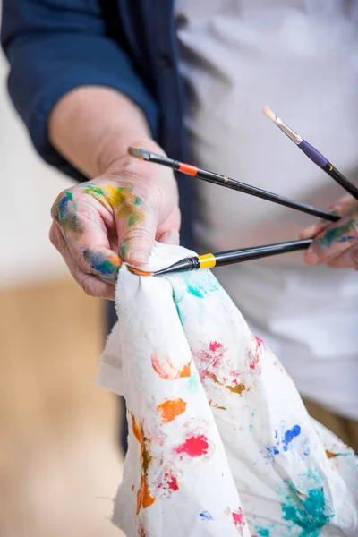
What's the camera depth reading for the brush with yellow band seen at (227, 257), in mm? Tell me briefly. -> Roughly 597 millimetres.
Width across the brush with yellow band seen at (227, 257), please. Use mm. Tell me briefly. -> The brush with yellow band seen at (227, 257): about 11 millimetres.
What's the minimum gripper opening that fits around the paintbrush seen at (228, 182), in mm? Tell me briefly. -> About 8 millimetres, judging by the image.
